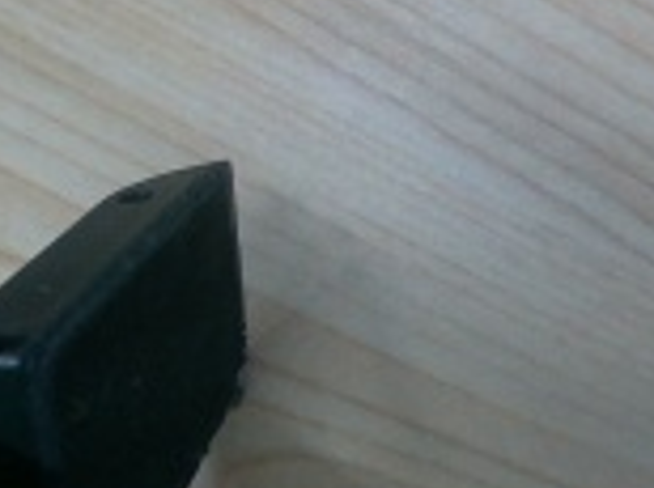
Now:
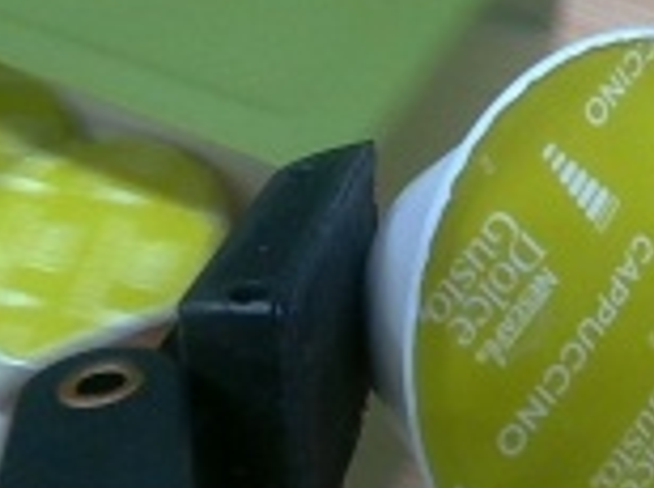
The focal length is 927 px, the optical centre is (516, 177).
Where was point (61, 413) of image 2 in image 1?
on the gripper
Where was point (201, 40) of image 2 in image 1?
out of view
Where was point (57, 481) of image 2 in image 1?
on the gripper
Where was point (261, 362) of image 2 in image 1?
on the gripper
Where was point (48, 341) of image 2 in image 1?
out of view
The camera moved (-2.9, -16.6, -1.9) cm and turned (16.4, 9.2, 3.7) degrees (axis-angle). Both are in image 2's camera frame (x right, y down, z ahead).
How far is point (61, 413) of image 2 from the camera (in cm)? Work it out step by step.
In image 1: it moves with the camera, so can't triangulate
Estimated depth ≈ 6.1 cm
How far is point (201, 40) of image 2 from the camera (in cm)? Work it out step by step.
In image 1: out of view, so can't triangulate
Estimated depth ≈ 15.8 cm
